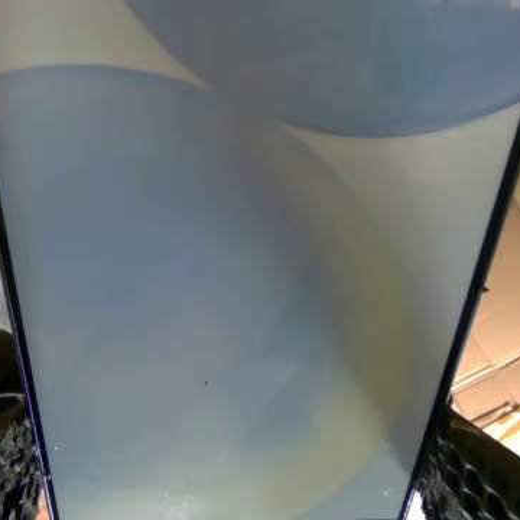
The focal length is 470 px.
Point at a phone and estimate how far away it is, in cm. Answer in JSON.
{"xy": [250, 152], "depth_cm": 6.5}
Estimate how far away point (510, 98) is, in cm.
6.1
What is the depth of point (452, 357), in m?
0.078
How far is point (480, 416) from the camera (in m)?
1.020
